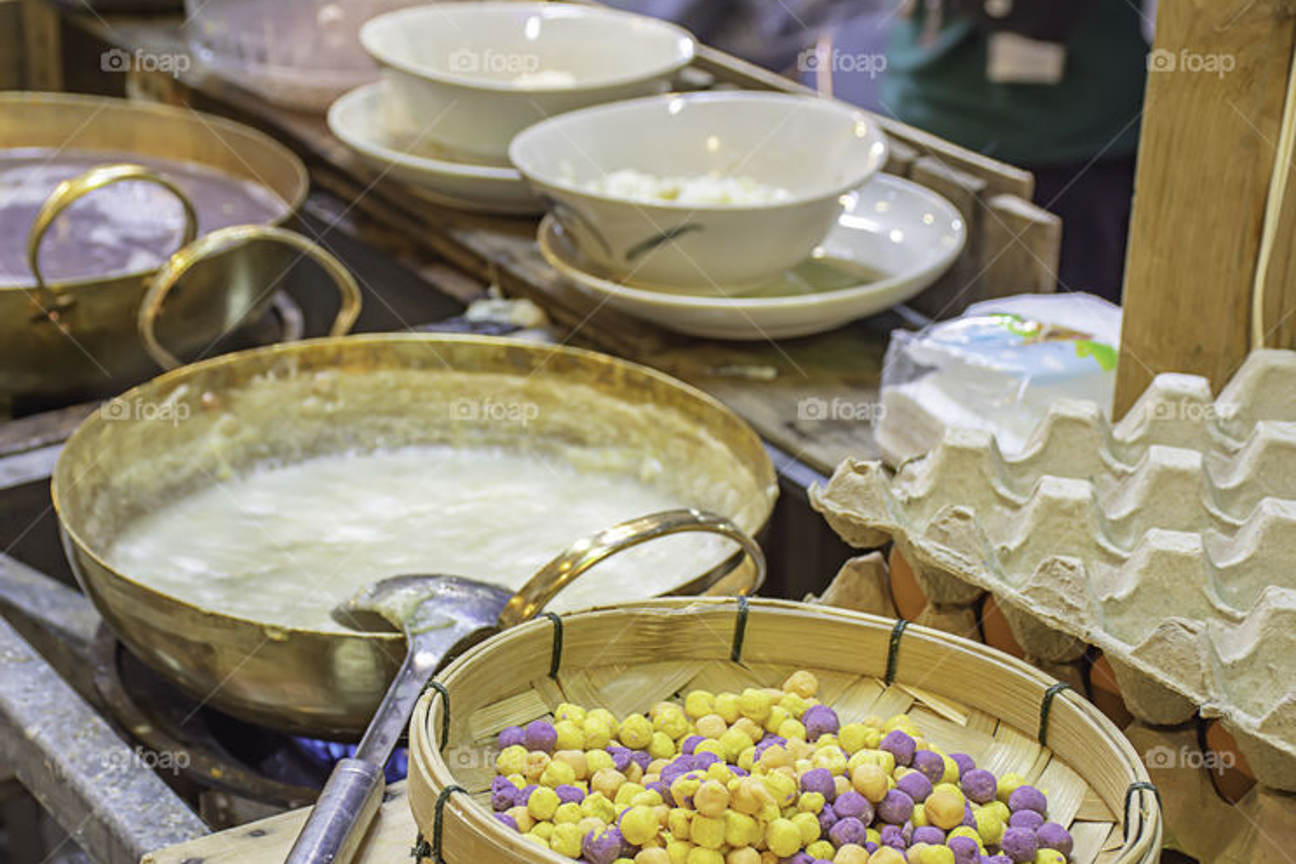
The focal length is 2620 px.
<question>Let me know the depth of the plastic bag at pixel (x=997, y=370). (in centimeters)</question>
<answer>Roughly 154.4 centimeters.</answer>
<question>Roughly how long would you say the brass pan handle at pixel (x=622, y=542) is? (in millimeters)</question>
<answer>That's around 129 millimeters.</answer>
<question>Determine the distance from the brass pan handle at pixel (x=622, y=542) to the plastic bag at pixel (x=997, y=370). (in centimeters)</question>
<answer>34.6 centimeters or so.</answer>
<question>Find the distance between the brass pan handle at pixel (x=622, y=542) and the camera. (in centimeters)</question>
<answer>Somewhere near 130.8 centimeters.</answer>
